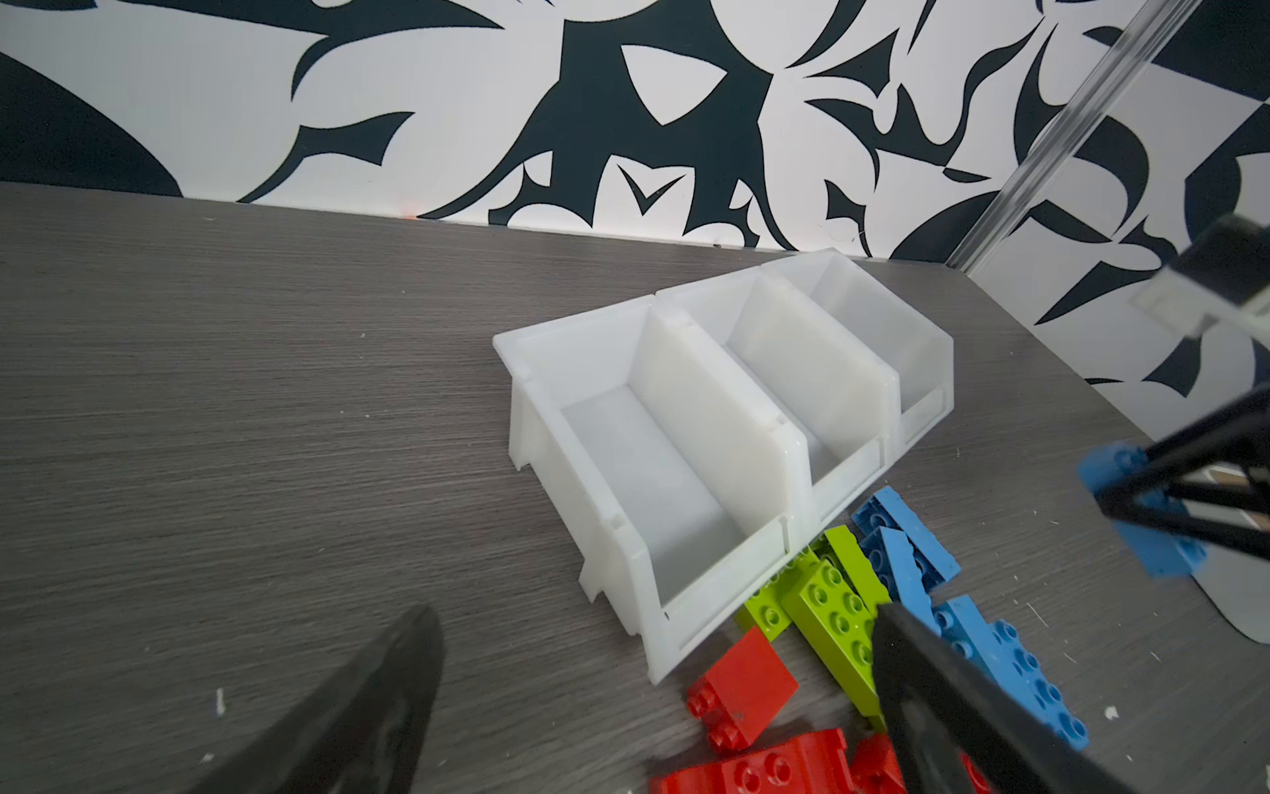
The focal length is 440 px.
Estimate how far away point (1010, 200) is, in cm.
70.7
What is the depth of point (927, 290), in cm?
65.1
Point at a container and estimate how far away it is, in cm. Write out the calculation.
Pixel: (776, 441)
Edge pixels: (612, 304), (822, 532)
Size in pixels = sqrt((822 - 612)^2 + (532 - 304)^2) = 310 px
Real size: about 19.1 cm
Distance from the camera = focal length * real size / size in pixels = 440 * 19.1 / 310 = 27.1 cm
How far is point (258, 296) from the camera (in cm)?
33.2
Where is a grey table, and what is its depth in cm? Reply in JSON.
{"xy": [275, 412], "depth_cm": 27.5}
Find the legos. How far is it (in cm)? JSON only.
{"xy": [835, 619], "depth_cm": 23.2}
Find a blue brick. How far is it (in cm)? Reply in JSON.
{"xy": [1155, 553], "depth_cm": 24.3}
